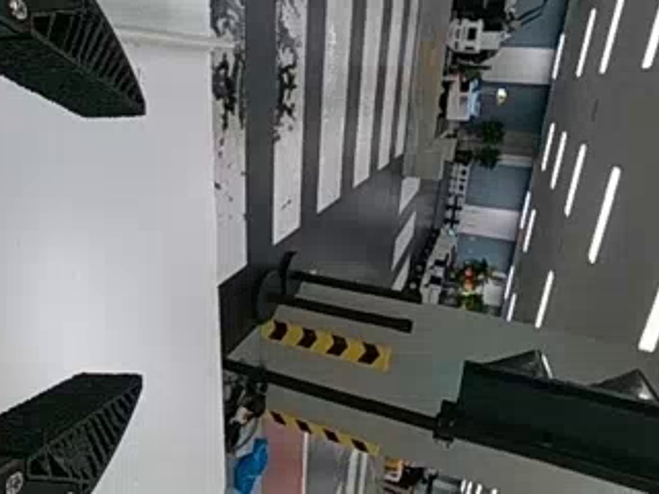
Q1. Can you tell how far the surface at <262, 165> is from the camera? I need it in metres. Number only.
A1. 2.41

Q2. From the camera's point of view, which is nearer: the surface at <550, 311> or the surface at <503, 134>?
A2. surface at <550, 311>

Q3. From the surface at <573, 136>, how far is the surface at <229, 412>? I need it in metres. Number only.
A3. 8.78

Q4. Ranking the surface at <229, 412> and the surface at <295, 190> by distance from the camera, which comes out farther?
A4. surface at <295, 190>

